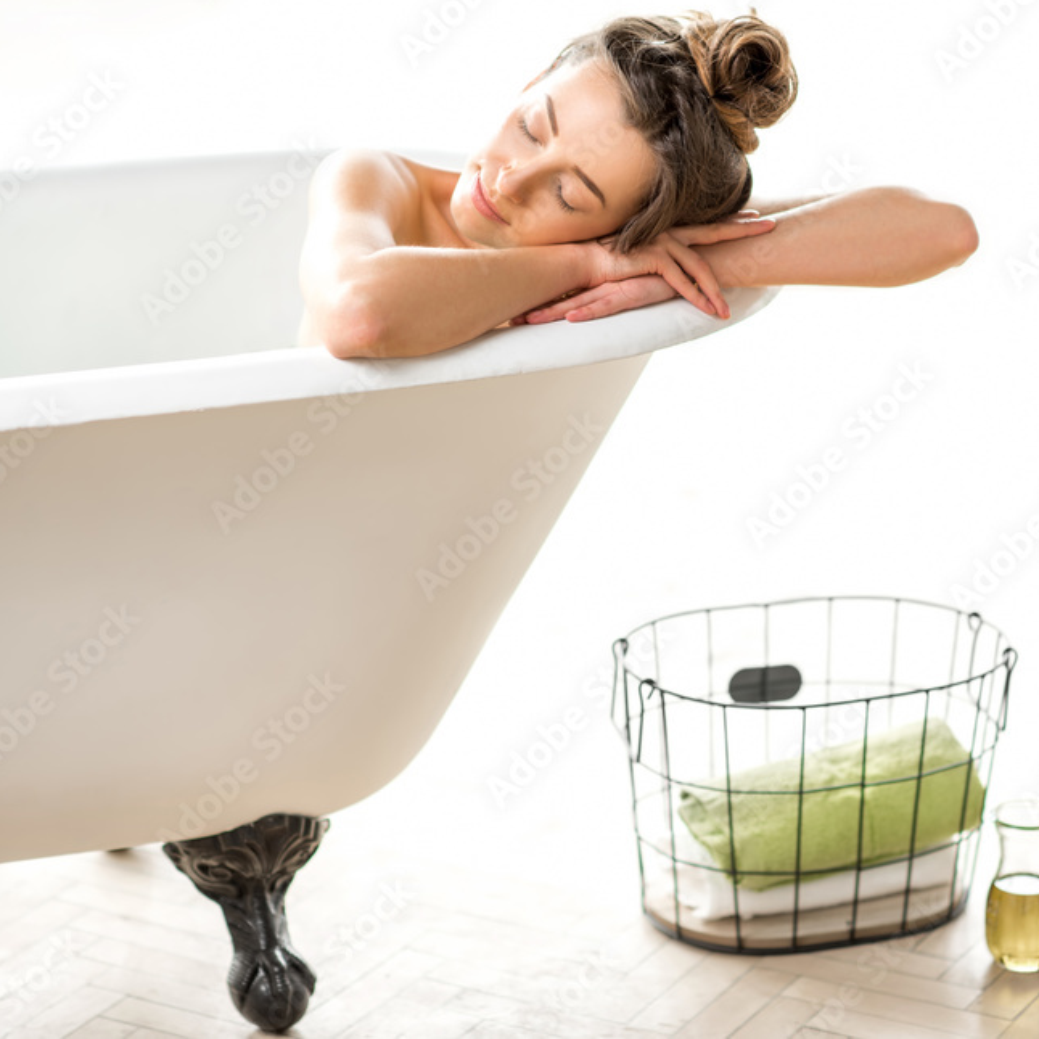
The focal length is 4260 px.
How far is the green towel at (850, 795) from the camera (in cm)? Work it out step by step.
Edge pixels: (701, 845), (976, 770)
Physical span ~ 25.8 cm
Span in pixels = sqrt((976 - 701)**2 + (845 - 770)**2) = 285 px
Distance from the camera = focal length * physical span / span in pixels = 4260 * 25.8 / 285 = 385.6 cm
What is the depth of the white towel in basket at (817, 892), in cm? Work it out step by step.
Edge pixels: (658, 848), (956, 874)
Physical span ~ 27.0 cm
Span in pixels = sqrt((956 - 658)**2 + (874 - 848)**2) = 299 px
Distance from the camera = focal length * physical span / span in pixels = 4260 * 27.0 / 299 = 384.7 cm
